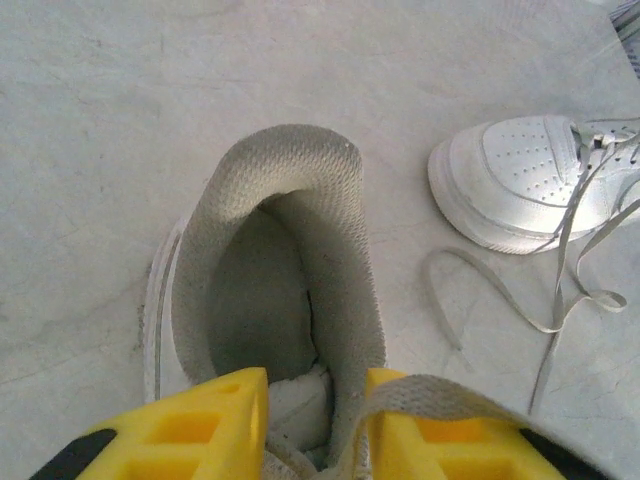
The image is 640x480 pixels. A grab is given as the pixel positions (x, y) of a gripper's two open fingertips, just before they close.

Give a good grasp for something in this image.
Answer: [[596, 326], [619, 286]]

